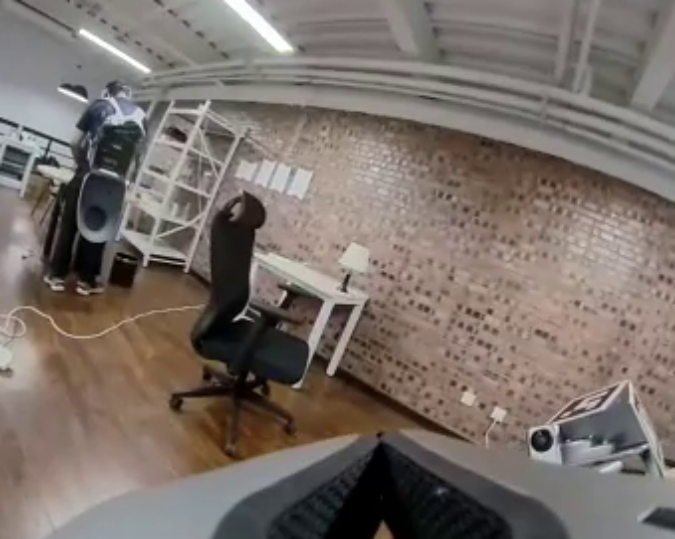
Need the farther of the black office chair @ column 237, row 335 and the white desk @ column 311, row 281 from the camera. the white desk
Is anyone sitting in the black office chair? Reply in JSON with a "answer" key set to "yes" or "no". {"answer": "no"}
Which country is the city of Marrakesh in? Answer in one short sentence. Marrakesh is in Morocco.
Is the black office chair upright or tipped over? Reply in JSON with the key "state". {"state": "upright"}
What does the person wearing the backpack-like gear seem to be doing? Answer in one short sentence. They are standing near the white shelves, but their exact task isn't clear.
